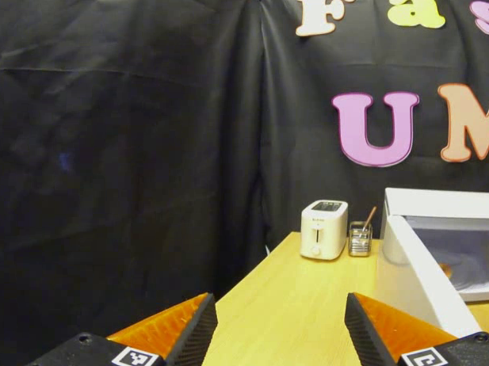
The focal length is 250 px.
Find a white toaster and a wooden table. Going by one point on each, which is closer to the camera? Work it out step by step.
White toaster: at (324, 229), depth ≈ 69.9 cm
Wooden table: at (283, 325), depth ≈ 44.0 cm
Depths: 44.0 < 69.9
Closer to the camera: wooden table
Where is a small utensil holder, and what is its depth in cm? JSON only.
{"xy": [361, 238], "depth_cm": 74.7}
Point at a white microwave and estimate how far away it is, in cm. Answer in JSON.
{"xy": [465, 214], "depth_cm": 39.9}
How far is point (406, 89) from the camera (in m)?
0.772
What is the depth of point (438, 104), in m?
0.737
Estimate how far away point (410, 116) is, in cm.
78.6
